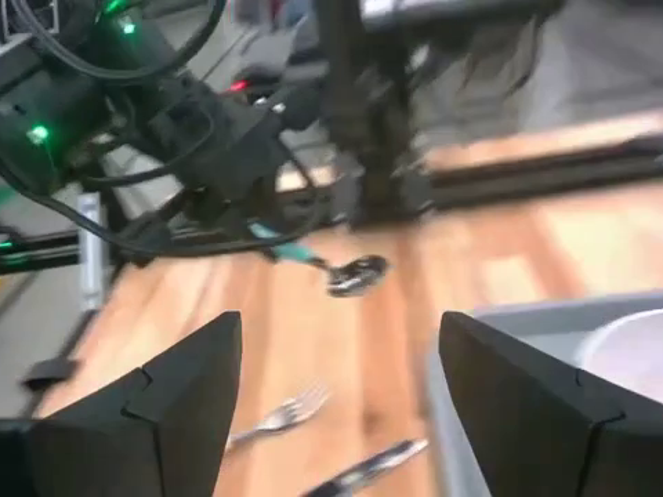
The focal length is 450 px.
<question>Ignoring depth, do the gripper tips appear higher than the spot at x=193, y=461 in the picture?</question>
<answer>Yes</answer>
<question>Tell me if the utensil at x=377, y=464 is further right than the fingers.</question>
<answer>Yes</answer>
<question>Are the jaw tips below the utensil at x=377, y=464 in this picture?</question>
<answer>No</answer>
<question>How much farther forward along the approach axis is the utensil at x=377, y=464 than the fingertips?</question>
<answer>0.154 m</answer>
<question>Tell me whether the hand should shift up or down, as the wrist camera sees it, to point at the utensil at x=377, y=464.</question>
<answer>Down</answer>
